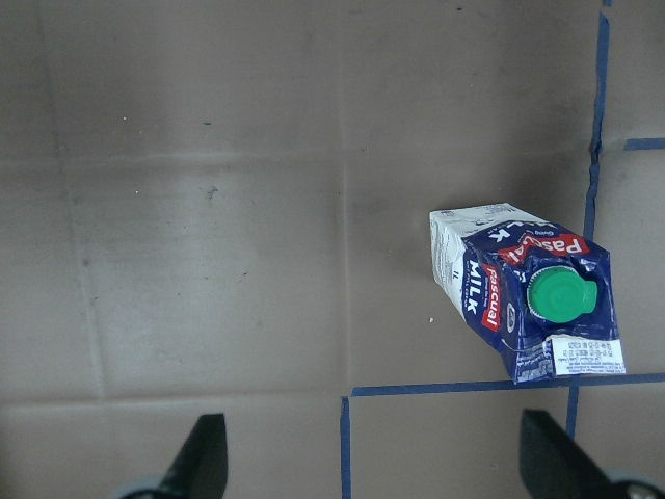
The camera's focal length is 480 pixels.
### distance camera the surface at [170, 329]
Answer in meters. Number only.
0.472

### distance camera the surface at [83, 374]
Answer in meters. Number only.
0.481

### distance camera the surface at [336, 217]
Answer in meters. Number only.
0.450

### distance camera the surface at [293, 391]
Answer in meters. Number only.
0.490

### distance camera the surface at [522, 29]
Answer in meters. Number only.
0.415

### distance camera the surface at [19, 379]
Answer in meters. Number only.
0.481

